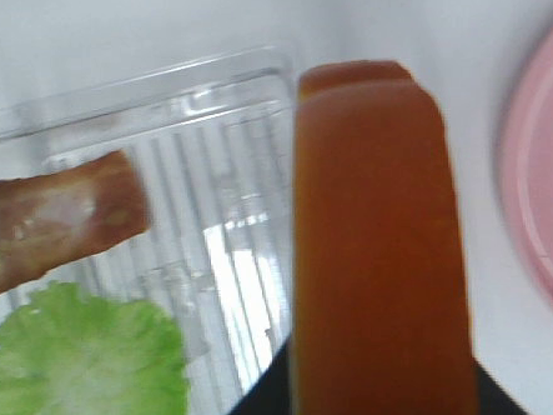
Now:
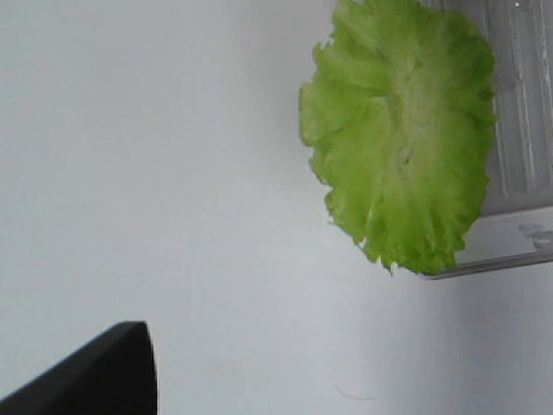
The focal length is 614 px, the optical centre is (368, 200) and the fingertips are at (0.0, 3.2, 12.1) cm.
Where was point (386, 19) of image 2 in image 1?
[39, 342]
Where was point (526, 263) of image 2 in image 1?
out of view
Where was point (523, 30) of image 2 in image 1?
[206, 308]
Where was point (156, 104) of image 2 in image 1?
out of view
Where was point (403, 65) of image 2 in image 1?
[67, 373]
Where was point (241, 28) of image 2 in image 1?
out of view
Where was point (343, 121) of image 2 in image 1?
out of view
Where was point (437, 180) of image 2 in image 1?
out of view
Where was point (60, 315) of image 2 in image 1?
out of view
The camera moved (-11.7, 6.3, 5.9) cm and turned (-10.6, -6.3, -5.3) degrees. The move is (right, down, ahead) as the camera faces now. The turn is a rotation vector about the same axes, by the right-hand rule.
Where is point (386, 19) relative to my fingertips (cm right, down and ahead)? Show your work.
Same point in image 1: (39, 342)
Lens distortion: small
Without the rotation = (39, 342) rotated by (10.6, 6.3, 5.3) degrees = (121, 196)
Shift in x = 121 - 386 = -265 px
Pixels from centre = 121 - 368 = -247 px
Depth = (focal length · move right - pixels from centre · move ahead) / shift = (614 · (-11.7) - (-247) · 5.9) / (-265) = (-7183.8 - (-1457.3)) / (-265) = -5726.5 / (-265) = 21.6 cm
Right of the camera = (x - centre x) · depth / focal length = (386 - 368) · 21.6 / 614 = 0.6 cm
Down from the camera = (y - centre y) · depth / focal length = (19 - 200) · 21.6 / 614 = -6.4 cm
From the fingertips = (right, down, depth) - fingertips = (0.6, -6.4, 21.6) - (0.0, 3.2, 12.1) = (0.6, -9.6, 9.5) cm
Would the fingertips close on that exact spot? no
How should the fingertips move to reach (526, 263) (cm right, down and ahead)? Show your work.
Same point in image 1: out of view, so can't triangulate
Depth by eye ≈ 24.2 cm
Right of the camera = (x - centre x) · depth / focal length = (526 - 368) · 24.2 / 614 = 6.2 cm
Down from the camera = (y - centre y) · depth / focal length = (263 - 200) · 24.2 / 614 = 2.5 cm
From the fingertips = (right, down, depth) - fingertips = (6.2, 2.5, 24.2) - (0.0, 3.2, 12.1) = (6.2, -0.7, 12.1) cm
Would the fingertips close on that exact spot? no
